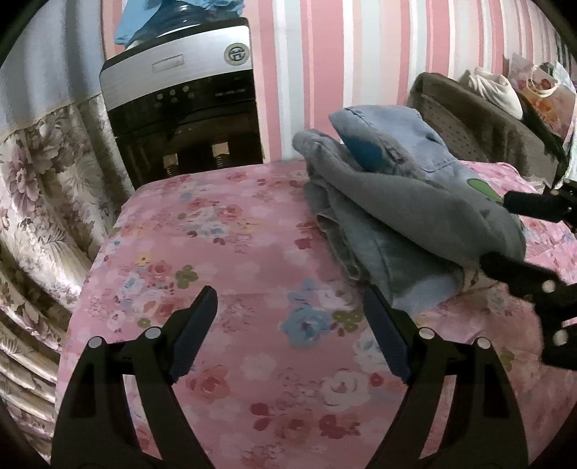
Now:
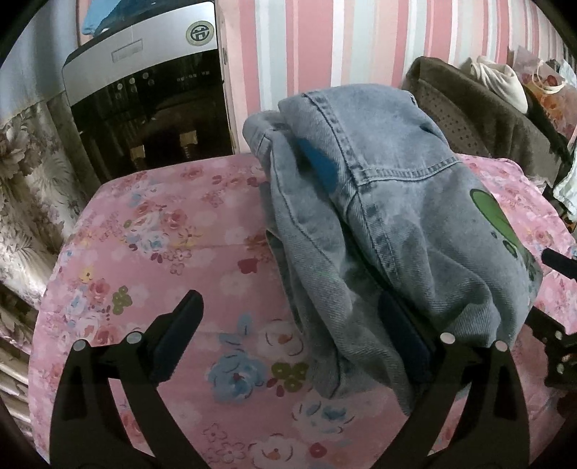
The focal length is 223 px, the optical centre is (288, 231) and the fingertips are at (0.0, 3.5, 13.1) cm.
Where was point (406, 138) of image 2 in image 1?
[416, 146]
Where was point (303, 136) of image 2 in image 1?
[352, 134]
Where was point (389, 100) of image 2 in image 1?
[402, 117]
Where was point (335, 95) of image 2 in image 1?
[365, 111]
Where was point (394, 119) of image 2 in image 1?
[407, 131]
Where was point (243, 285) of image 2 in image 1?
[302, 258]
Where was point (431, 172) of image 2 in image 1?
[437, 167]
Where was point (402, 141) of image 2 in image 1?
[413, 148]
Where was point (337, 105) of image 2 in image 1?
[369, 117]
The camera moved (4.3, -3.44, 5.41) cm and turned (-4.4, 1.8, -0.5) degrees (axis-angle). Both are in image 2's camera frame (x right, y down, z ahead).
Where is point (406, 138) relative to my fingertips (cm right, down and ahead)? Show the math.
In image 1: (416, 146)
Lens distortion: too large to triangulate
Estimated depth: about 15.6 cm
Right of the camera: about 9.9 cm
Down from the camera: about -7.8 cm
Offset = (right, down, depth) - fingertips = (9.9, -7.8, 15.6) - (0.0, 3.5, 13.1) = (9.9, -11.3, 2.5) cm
Between the fingers? no
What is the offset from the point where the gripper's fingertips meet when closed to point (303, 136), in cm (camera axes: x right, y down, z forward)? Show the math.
In image 1: (352, 134)
Lens distortion: too large to triangulate
Estimated depth: about 13.9 cm
Right of the camera: about 1.0 cm
Down from the camera: about -6.3 cm
Offset = (right, down, depth) - fingertips = (1.0, -6.3, 13.9) - (0.0, 3.5, 13.1) = (1.0, -9.8, 0.8) cm
Between the fingers? no
